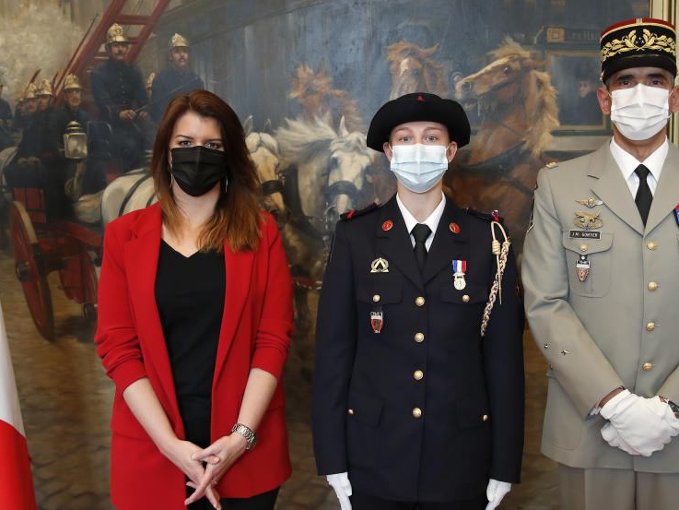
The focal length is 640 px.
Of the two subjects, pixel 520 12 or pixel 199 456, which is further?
pixel 520 12

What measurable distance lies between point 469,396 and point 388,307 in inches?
14.3

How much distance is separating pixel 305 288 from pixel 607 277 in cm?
145

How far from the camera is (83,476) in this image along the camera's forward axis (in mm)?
3191

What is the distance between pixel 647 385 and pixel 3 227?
289cm

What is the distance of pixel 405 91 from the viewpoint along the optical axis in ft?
9.98

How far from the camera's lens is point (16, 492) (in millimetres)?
2301

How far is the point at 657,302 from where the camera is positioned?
6.81ft

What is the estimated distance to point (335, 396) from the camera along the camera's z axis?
2010 mm

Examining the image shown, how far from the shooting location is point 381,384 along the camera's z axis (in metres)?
2.00

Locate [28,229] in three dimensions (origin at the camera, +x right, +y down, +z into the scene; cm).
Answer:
(-155, -13, 309)

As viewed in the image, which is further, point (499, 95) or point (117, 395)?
point (499, 95)

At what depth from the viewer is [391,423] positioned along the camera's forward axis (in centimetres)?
198

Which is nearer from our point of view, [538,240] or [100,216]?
[538,240]

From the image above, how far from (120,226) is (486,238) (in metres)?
1.21

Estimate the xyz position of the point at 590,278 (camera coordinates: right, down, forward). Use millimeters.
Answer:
(816, 75, 2134)

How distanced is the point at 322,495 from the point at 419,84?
206cm

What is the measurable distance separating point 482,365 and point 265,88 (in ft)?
5.62

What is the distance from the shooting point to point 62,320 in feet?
10.3

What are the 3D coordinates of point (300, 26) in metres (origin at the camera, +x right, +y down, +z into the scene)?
(-0.18, -1.09, 3.00)

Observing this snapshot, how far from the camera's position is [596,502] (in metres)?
2.17
